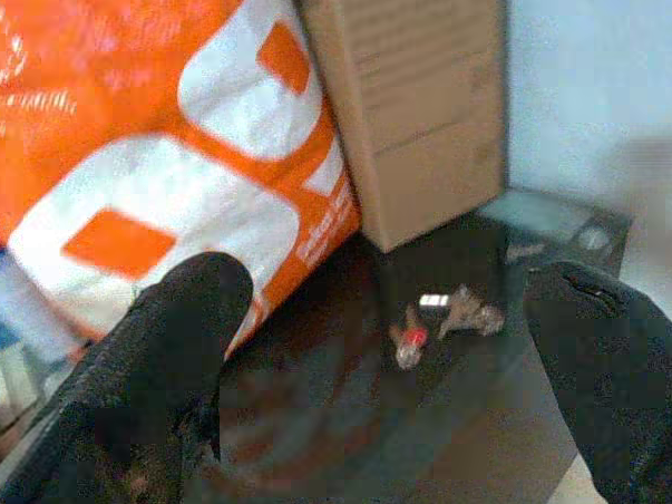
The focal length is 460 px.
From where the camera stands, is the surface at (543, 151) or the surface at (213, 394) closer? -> the surface at (213, 394)
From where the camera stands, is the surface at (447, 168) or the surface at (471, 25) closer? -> the surface at (471, 25)
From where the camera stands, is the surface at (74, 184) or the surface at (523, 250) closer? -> the surface at (74, 184)
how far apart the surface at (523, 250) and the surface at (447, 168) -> 11.8 centimeters
